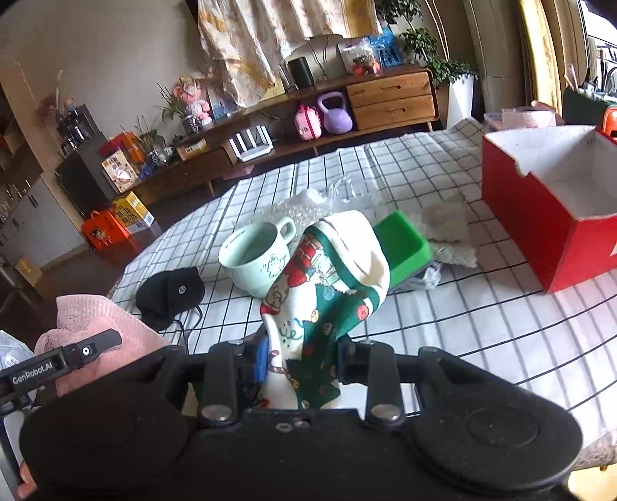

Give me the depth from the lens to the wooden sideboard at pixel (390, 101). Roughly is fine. 5 feet
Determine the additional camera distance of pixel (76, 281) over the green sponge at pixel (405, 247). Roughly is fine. 6 feet
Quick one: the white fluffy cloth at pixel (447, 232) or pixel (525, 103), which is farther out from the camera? pixel (525, 103)
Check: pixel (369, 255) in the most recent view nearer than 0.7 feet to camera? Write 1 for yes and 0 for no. 1
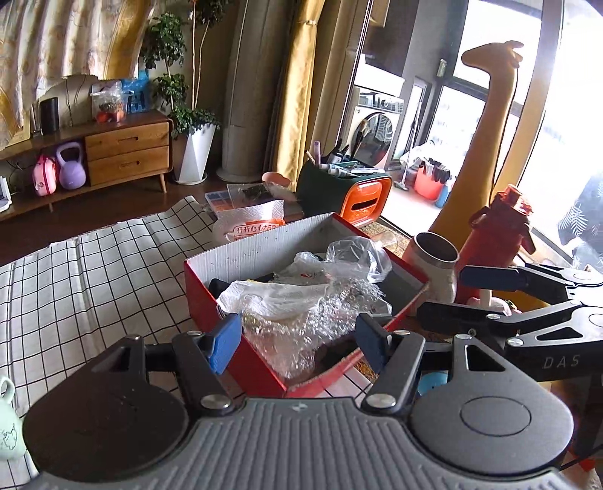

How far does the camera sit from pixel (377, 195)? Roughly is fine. 2 feet
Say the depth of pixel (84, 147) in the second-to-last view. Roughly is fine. 6 feet
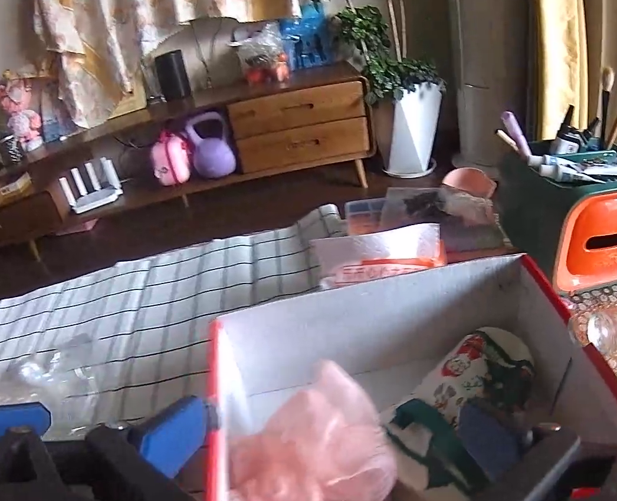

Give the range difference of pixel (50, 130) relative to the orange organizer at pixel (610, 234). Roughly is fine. 4 feet
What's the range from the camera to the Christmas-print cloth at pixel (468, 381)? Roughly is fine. 1 foot
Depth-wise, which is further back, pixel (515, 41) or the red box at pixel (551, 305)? pixel (515, 41)
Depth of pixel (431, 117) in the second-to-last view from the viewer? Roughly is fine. 8 feet
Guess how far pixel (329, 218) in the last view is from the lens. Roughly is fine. 2 feet
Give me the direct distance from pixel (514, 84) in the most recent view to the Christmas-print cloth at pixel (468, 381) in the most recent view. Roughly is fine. 5 feet
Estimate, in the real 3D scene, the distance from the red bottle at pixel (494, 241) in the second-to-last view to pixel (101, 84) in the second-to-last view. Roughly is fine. 6 feet
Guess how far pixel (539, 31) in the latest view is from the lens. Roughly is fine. 4 feet
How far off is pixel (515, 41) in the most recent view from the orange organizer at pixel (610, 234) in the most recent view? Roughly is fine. 4 feet
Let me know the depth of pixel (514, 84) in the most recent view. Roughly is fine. 5 feet
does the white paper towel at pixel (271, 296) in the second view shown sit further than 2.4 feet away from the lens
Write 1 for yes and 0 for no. 0
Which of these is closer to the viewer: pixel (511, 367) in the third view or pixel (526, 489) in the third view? pixel (526, 489) in the third view
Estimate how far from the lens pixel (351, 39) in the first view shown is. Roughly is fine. 5 feet
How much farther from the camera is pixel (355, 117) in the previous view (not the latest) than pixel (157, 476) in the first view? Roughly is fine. 6 feet
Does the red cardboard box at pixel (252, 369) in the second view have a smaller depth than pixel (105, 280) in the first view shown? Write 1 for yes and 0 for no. 1
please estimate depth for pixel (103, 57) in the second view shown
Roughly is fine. 3 feet
